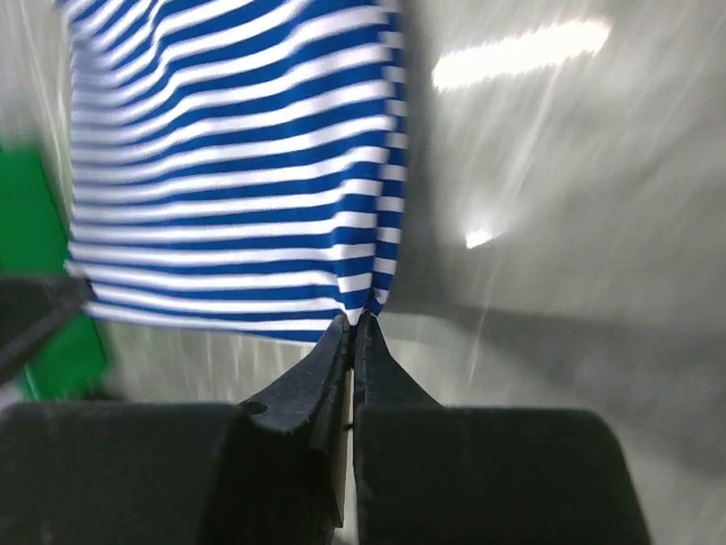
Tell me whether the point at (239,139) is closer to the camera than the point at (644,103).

No

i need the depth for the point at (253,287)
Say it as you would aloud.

Seven inches

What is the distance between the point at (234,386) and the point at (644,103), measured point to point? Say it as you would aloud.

Ten inches

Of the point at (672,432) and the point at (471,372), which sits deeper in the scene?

The point at (471,372)

